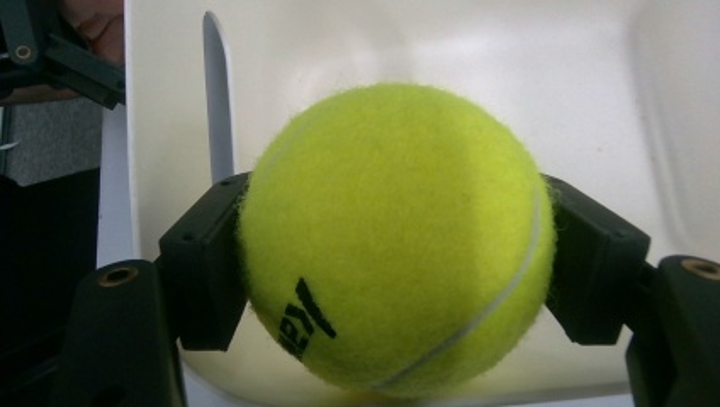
Query: For this image, is the camera closer to the point at <60, 150> or not, when compared with the ball at <394, 236>?
Result: nope
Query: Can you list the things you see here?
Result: Tennis ball, dark gripper jaws, white tray, thin grey blade-like object
Query: What's the distance from my viewpoint to the point at <382, 373>?
Result: Looking through the camera, the point at <382, 373> is about 2.8 inches away.
Query: What is the true 3D distance from the ball at <394, 236> to the point at <382, 373>?
Result: Straight-line distance, the ball at <394, 236> to the point at <382, 373>: 1.1 inches.
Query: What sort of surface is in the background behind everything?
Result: It's a smooth, off-white tray or bin with raised edges.
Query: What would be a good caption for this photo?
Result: A robotic gripper holds a fuzzy yellow-green tennis ball between its dark jaws.
